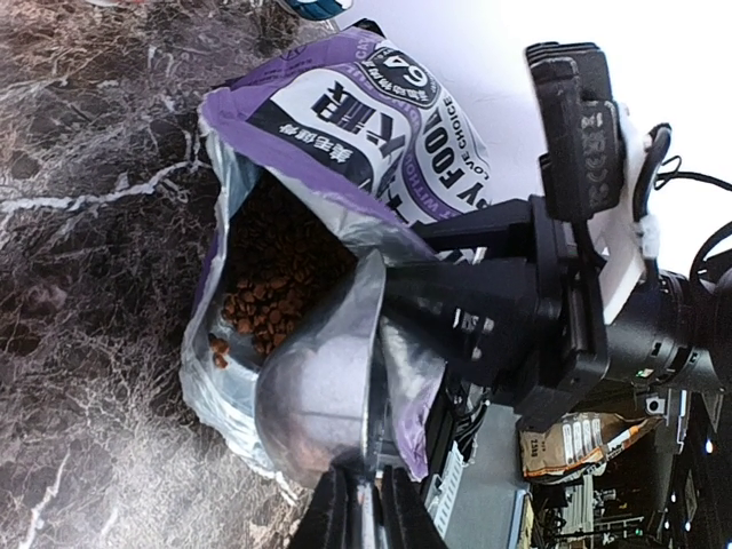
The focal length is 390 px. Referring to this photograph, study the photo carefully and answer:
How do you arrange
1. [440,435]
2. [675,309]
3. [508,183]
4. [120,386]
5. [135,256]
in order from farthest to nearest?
1. [508,183]
2. [440,435]
3. [135,256]
4. [120,386]
5. [675,309]

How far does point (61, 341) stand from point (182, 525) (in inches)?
4.42

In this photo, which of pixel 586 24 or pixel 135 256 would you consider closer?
pixel 135 256

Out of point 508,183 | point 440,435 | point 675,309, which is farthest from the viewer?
point 508,183

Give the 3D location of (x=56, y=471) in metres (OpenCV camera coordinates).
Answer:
(-0.132, 0.086, 0.122)

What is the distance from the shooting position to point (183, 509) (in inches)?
6.62

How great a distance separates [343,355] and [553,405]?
0.087m

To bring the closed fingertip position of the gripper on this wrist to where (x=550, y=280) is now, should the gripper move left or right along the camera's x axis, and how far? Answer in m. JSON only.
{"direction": "right", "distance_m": 0.068}

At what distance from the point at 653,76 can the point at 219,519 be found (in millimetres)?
746

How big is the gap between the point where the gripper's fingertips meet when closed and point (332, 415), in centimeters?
2.1

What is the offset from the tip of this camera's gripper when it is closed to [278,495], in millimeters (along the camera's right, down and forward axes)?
(-53, 88, 132)

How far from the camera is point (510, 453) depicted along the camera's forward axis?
67.5cm

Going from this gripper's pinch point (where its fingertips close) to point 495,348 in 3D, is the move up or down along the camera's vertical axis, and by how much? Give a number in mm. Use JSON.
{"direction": "up", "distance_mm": 24}

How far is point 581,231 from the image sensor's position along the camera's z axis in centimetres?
13.5

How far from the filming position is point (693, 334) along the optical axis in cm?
12.6

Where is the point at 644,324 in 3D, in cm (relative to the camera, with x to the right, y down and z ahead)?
(11.9, 2.0, 13.1)

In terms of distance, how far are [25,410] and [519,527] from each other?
764 millimetres

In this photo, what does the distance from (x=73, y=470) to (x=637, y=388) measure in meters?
0.964

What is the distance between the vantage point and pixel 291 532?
0.221m

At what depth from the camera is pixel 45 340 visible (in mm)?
136

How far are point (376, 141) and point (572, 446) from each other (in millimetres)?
761

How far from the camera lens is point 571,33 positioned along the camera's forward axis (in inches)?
18.03

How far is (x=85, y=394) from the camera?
0.147 m

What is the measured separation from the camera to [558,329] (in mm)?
132

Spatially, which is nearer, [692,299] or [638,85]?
[692,299]

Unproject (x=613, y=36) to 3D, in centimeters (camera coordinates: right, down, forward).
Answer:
(39.3, -36.6, 43.1)
